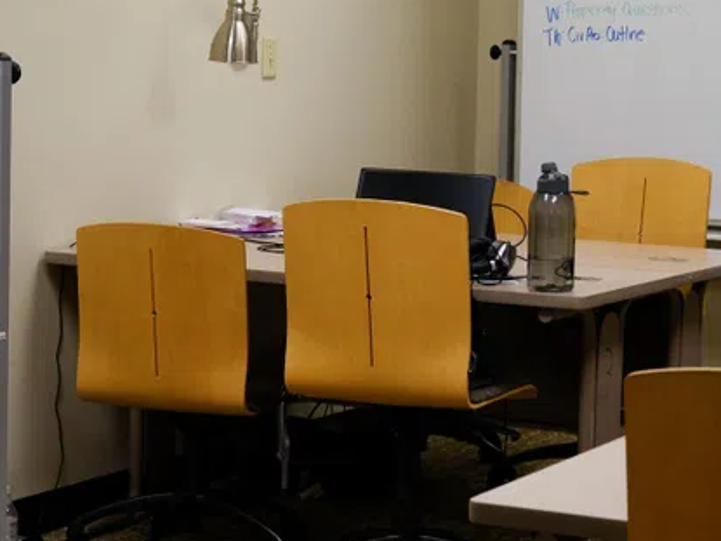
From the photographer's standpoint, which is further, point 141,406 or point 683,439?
point 141,406

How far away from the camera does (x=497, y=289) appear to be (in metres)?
3.96

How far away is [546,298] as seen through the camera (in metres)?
3.88

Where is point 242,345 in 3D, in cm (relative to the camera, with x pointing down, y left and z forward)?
(17, 27, 405)

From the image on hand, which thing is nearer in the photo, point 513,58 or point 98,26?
point 98,26

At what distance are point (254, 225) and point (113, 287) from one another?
0.86 metres

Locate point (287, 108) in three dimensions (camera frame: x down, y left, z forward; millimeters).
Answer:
(-504, 228, 5467)

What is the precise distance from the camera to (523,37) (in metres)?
5.84

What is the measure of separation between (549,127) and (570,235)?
185cm

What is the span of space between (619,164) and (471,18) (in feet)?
4.45

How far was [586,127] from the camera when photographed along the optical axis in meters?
5.81

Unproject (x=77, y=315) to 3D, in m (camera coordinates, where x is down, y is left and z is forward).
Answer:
(0.12, 0.76, 4.73)

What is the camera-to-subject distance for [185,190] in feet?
16.5

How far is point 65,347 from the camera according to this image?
184 inches

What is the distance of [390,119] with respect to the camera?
602 cm

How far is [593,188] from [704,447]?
3.49m

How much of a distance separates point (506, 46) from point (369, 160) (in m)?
0.61

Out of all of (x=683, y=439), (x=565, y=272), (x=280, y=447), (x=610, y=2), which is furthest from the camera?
(x=610, y=2)

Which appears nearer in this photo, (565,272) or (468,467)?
(565,272)

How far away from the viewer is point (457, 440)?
5.60 m

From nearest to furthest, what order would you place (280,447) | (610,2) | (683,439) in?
(683,439) → (280,447) → (610,2)

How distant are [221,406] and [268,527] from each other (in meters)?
0.41

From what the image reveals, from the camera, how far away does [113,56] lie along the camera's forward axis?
4.73 meters
